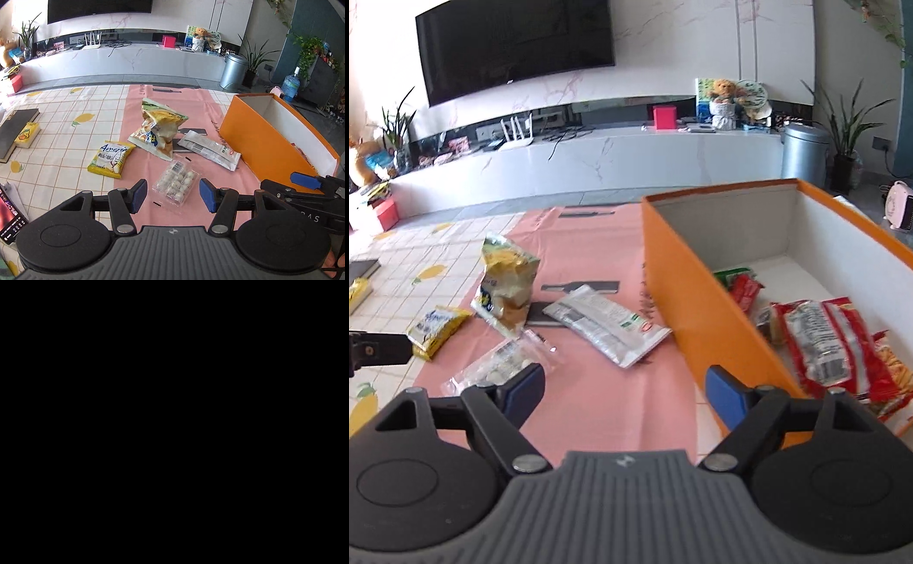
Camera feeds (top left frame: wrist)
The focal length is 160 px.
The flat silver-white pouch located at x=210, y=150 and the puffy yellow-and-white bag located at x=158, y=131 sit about 4.7 in from each other.
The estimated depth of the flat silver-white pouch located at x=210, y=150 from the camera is 13.5 in.
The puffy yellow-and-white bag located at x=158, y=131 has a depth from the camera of 12.3 in.
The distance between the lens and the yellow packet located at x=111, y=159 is 11.2 in.
